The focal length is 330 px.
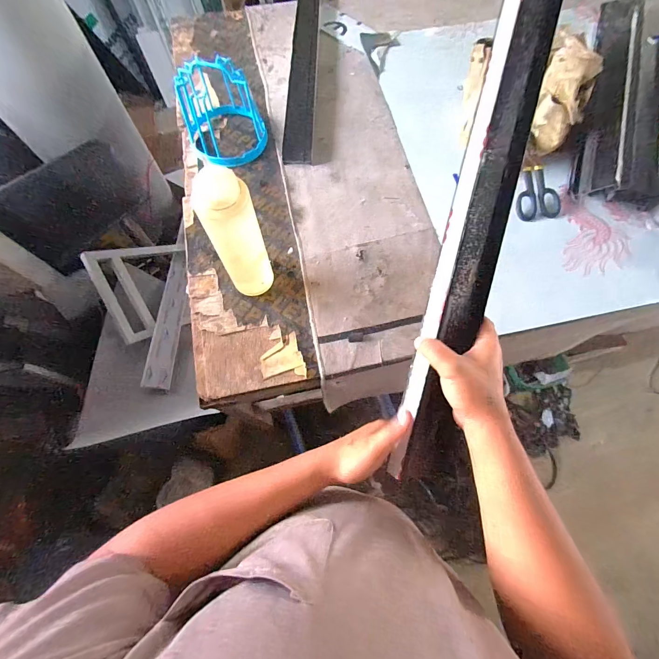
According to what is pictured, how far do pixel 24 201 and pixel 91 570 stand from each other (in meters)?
1.286

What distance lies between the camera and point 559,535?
307 mm

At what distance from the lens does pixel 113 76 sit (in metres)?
1.996

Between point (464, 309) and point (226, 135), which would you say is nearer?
point (464, 309)

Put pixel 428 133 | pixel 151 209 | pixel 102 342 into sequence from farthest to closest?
pixel 151 209 > pixel 102 342 > pixel 428 133

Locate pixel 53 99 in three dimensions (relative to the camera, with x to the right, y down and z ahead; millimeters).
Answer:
(-935, -782, 1119)

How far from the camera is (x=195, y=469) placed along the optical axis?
115.6 centimetres

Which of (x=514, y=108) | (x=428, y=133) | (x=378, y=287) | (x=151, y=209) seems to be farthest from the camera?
(x=151, y=209)

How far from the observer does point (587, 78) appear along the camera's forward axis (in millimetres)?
625

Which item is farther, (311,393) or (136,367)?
(136,367)

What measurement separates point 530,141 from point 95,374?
4.089 ft

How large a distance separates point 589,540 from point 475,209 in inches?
67.61

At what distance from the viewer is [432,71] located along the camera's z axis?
2.794 ft

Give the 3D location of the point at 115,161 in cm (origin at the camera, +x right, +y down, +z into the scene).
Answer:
(-80.9, -63.3, 124.6)

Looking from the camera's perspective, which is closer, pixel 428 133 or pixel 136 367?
pixel 428 133

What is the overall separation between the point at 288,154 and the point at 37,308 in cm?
91.9

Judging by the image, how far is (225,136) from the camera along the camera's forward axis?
0.829 m

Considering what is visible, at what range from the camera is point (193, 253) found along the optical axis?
0.704 meters

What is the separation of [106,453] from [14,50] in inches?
49.47

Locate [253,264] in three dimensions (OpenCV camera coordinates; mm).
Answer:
(-130, -110, 563)

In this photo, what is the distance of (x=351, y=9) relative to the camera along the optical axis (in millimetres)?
1012

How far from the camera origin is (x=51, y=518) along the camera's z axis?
2.831 feet

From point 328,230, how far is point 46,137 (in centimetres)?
117.9
